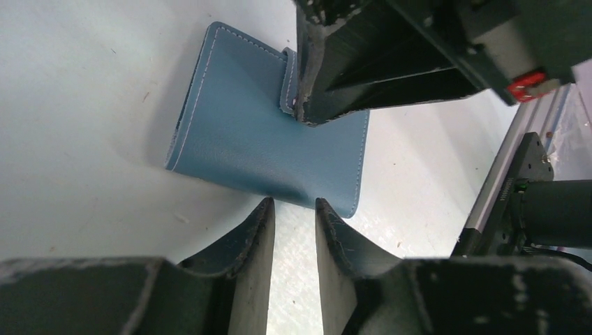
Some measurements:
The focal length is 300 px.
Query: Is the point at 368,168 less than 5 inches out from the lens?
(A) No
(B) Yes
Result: A
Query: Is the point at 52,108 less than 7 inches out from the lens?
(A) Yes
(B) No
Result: A
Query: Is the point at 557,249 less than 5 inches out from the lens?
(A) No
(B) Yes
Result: A
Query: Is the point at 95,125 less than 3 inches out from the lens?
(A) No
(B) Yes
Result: A
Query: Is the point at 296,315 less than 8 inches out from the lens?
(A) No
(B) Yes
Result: B
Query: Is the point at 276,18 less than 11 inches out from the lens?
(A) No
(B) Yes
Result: B
